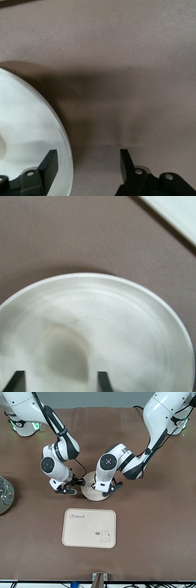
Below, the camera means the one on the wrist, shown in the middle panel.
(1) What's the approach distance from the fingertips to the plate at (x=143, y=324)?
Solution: About 22 mm.
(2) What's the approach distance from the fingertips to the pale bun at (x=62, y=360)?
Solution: About 35 mm.
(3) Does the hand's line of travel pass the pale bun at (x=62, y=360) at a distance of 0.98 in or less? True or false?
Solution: True.
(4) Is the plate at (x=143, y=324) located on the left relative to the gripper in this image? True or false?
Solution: False.
